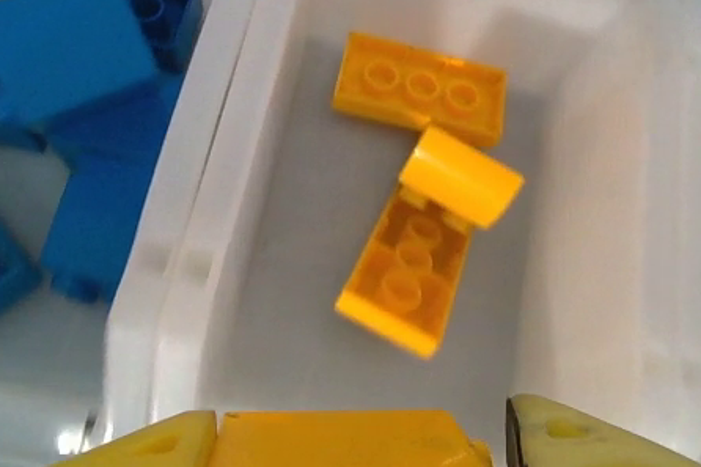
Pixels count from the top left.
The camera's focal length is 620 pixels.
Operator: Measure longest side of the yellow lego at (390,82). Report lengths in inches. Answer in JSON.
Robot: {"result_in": 2.5}
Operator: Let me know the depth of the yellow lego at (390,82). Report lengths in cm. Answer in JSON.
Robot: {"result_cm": 23.5}
